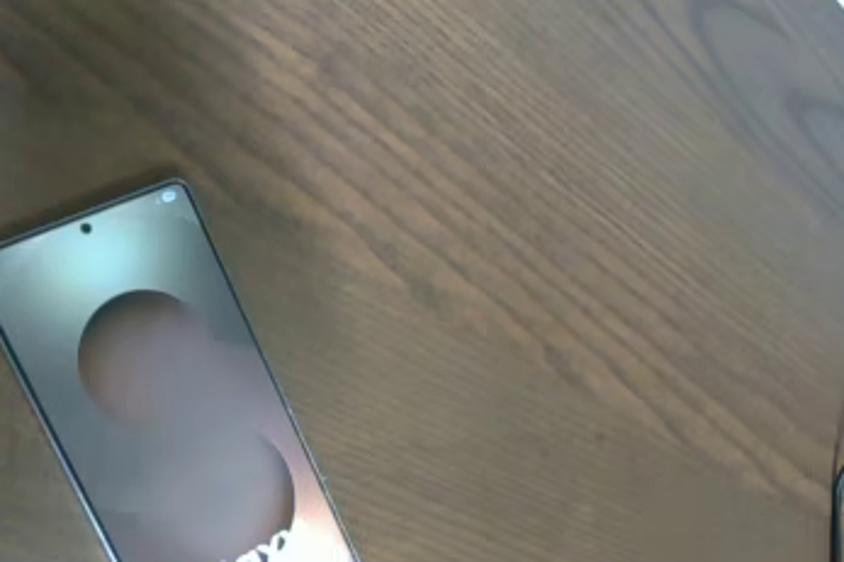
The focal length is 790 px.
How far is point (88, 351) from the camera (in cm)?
25.1
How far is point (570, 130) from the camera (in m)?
0.389
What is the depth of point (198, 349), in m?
0.269
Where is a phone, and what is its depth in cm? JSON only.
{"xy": [105, 293], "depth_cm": 25.3}
